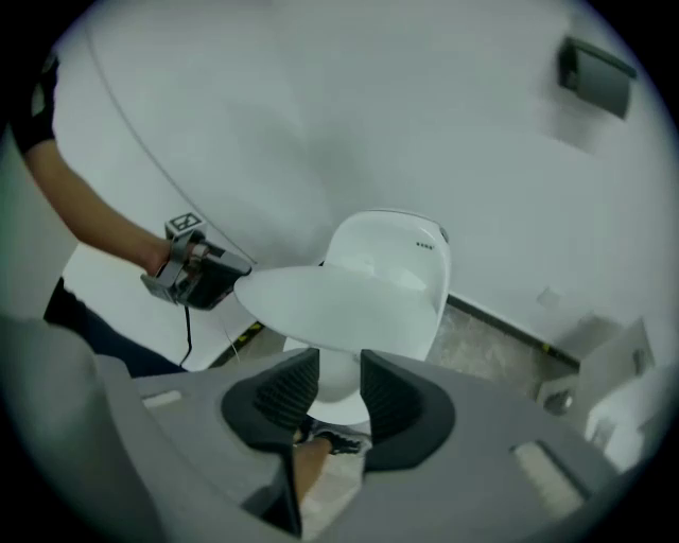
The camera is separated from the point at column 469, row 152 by 34.2 cm.
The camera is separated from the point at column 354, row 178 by 74.4 cm.
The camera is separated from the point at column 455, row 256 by 61.2 cm.
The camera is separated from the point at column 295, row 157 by 75.6 cm.
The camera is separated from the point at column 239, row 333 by 86.0 cm.
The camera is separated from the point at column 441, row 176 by 46.1 cm.
